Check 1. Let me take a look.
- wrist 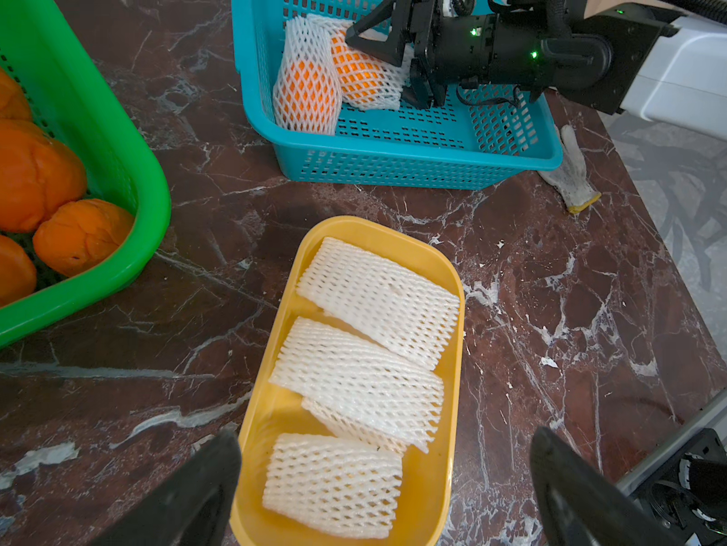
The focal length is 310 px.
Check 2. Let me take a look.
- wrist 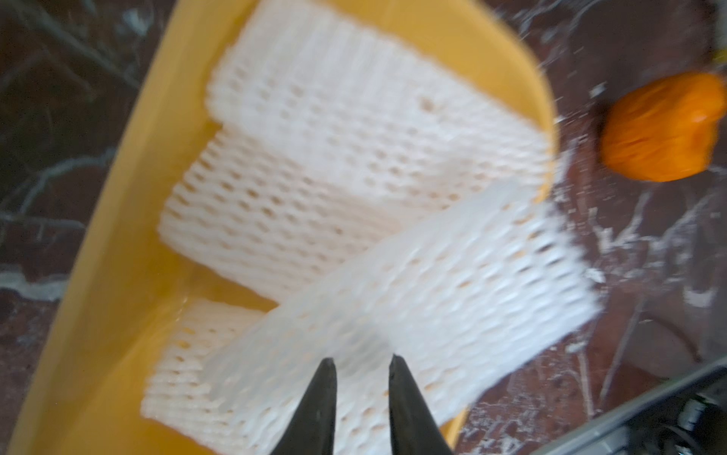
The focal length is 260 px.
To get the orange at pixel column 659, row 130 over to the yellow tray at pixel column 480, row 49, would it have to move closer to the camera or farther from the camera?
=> Closer
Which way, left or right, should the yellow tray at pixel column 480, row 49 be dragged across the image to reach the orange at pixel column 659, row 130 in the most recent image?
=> Right
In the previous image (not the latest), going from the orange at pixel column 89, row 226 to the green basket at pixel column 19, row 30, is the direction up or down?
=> Up
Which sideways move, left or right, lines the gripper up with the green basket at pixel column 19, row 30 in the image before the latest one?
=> Left
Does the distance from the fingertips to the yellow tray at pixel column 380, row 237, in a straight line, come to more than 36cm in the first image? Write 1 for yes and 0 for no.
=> 0
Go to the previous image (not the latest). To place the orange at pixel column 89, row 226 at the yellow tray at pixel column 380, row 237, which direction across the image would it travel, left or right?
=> Right
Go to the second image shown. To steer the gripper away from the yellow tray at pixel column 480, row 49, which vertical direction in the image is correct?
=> Down
